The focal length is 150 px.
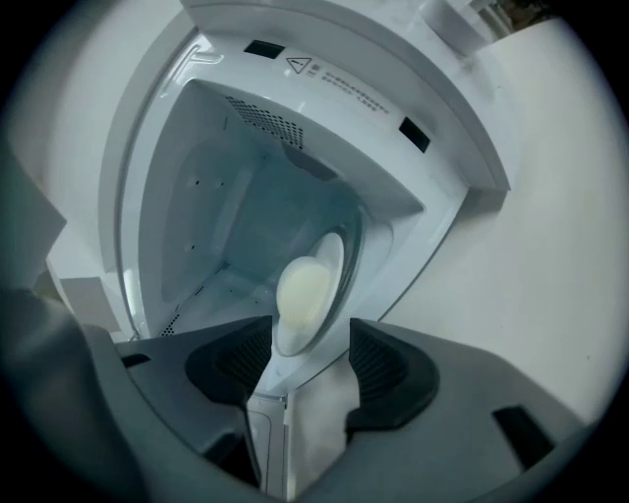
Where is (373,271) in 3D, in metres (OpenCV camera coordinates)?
(0.048, 0.019, 0.112)

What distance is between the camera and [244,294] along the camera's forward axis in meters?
0.335

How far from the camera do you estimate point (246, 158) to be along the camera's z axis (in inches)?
8.75

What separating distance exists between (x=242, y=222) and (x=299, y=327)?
278mm

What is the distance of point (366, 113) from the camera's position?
61 mm

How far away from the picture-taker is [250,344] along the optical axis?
66mm

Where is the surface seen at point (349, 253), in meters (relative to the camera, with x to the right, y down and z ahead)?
(0.037, 0.006, 0.148)

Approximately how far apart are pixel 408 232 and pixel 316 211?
0.254m

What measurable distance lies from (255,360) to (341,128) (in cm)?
13.7

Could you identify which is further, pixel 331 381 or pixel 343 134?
pixel 331 381

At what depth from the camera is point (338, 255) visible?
0.462 feet

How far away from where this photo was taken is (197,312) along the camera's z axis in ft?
0.685

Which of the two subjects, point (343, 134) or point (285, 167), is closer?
point (343, 134)

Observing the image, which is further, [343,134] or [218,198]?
[218,198]

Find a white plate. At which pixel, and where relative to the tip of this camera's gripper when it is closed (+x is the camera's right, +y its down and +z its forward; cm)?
(332, 258), offset (2.7, -4.2, 4.1)

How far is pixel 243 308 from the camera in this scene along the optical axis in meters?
0.295

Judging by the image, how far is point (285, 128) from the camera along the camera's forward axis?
88 millimetres

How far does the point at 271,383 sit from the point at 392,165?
281 mm

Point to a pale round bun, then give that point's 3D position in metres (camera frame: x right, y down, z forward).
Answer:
(303, 290), at (-0.010, 0.043, 0.148)
